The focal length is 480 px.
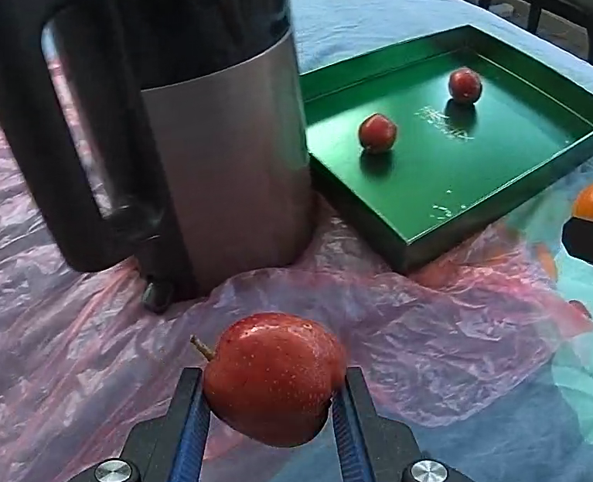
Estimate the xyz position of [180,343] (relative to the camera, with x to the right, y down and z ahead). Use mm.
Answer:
(-67, 59, 266)

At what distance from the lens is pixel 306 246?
12.92 inches

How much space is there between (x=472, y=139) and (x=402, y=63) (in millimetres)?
137

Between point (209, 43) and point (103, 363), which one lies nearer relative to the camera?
point (209, 43)

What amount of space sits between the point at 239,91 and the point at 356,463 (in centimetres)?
18.3

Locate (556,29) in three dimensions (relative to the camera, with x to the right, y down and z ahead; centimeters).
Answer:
(117.3, -94.9, 175.0)

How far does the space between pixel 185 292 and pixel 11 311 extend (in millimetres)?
132

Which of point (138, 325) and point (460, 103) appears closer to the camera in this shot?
point (138, 325)

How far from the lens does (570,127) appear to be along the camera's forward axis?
0.406m

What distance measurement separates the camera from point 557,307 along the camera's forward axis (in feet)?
0.877

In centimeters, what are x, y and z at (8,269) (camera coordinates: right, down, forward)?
(-21.8, 2.0, 31.4)

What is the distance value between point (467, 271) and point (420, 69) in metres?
0.284

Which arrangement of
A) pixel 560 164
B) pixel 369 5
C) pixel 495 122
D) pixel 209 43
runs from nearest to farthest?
pixel 209 43 < pixel 560 164 < pixel 495 122 < pixel 369 5

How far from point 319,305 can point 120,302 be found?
13.1cm

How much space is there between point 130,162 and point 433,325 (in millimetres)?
189

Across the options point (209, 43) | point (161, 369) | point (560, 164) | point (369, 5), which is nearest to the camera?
point (209, 43)

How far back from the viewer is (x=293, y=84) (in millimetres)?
255

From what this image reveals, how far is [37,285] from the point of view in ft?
1.001

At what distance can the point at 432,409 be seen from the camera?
235mm

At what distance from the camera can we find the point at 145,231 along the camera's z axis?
9.29 inches

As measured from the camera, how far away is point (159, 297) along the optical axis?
29.0 cm

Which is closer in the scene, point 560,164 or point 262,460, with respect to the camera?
point 262,460

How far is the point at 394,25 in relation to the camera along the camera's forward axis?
0.562 m
